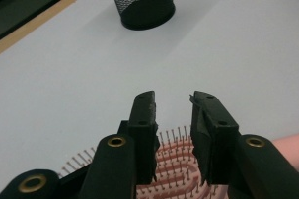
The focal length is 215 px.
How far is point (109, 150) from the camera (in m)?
0.071
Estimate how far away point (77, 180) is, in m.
0.070
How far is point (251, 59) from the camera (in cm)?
22.7
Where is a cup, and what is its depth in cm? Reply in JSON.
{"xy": [145, 12], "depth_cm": 30.6}
